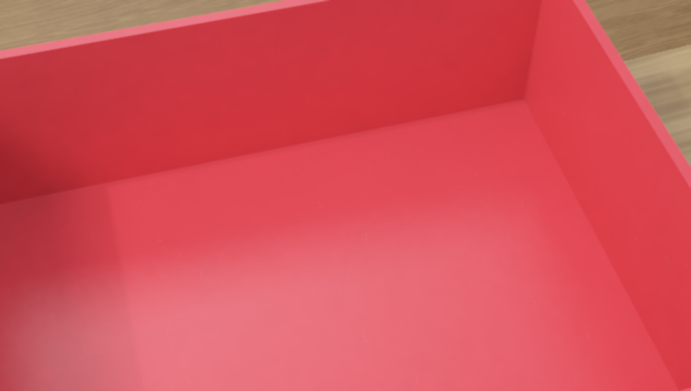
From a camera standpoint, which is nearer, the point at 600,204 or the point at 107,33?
the point at 107,33

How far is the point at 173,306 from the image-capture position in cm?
42.1

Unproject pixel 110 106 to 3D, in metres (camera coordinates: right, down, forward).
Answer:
(-0.093, -0.035, 0.429)

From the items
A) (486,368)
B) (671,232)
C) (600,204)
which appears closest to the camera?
(671,232)

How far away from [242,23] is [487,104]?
130mm

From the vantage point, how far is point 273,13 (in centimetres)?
41.5

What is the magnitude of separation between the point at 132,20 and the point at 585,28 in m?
1.433

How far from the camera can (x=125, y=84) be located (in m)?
0.422

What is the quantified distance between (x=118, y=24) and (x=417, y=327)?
1.435 metres

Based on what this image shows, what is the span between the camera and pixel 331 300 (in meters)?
0.423

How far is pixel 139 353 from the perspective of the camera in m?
0.408

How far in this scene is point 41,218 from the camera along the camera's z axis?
1.472ft

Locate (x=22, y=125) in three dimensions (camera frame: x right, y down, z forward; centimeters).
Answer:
(-12.6, -2.7, 42.4)

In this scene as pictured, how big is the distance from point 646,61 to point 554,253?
0.131 metres

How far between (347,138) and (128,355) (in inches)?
5.41

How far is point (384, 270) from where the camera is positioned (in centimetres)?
43.2

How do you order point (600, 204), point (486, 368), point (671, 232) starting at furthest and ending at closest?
point (600, 204) > point (486, 368) > point (671, 232)

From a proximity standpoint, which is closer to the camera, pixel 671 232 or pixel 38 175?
pixel 671 232

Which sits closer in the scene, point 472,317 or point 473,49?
point 472,317

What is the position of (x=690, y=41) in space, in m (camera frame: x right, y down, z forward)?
(0.549, -0.244, 1.731)

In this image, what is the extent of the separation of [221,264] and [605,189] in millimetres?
154

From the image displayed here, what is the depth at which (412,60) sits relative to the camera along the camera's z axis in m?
0.455

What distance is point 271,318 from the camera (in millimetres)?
418
